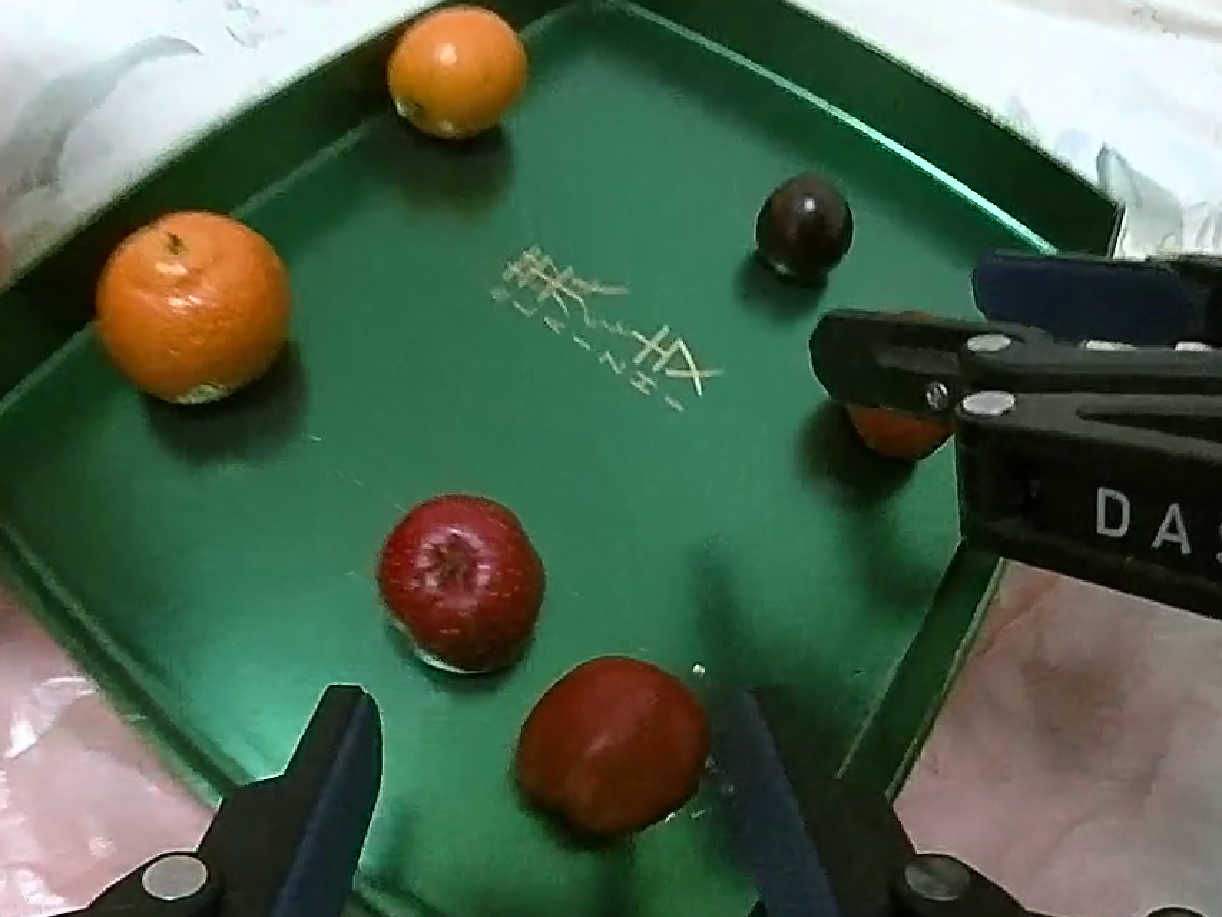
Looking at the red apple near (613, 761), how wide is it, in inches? It measures about 1.3 inches.
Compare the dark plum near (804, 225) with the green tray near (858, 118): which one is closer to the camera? The dark plum is closest.
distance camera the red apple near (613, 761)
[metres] I'd say 0.144 metres.
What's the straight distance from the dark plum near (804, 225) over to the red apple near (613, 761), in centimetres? I get 15.6 centimetres.
